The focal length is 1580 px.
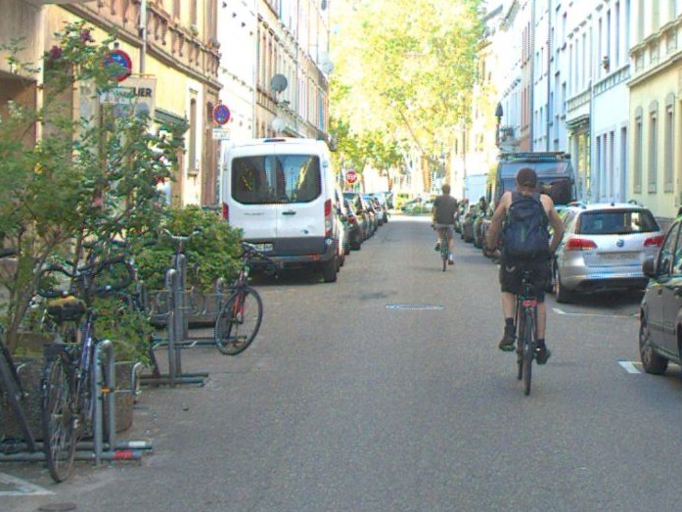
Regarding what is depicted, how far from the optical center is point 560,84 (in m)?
63.8

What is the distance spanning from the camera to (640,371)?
14680 millimetres

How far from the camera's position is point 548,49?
235 ft

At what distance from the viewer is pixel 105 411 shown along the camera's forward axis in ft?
30.6

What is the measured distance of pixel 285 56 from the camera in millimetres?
71785

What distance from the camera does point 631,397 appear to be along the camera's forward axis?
12606 millimetres

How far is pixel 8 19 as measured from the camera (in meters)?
22.2

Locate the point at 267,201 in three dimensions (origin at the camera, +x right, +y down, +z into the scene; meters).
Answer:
(-1.29, -0.93, 28.20)

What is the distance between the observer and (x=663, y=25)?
122 feet

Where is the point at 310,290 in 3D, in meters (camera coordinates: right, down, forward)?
(-0.49, 0.53, 25.93)

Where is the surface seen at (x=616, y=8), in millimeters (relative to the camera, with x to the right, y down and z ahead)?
(8359, -7154, 47315)

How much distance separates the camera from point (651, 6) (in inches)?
1595
